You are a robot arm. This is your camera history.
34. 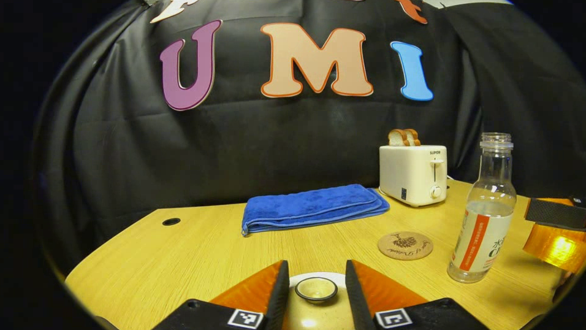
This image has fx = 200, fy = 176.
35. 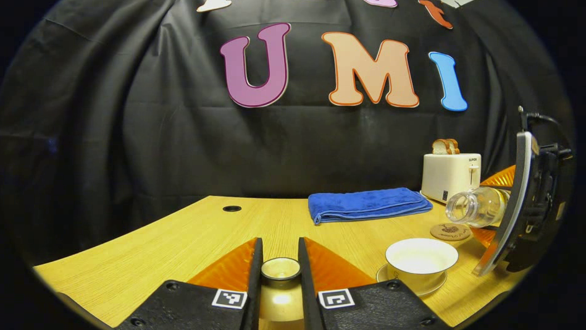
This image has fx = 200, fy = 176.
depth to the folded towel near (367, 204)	0.517 m
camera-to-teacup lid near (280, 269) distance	0.107 m
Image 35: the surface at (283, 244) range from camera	0.338 m
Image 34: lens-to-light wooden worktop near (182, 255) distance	0.282 m
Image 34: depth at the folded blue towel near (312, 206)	0.467 m
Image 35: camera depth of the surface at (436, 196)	0.488 m
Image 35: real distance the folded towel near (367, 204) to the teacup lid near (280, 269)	0.467 m
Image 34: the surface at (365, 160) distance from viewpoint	0.597 m
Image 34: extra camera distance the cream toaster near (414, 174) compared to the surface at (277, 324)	0.312 m
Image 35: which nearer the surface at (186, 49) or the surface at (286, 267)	the surface at (286, 267)
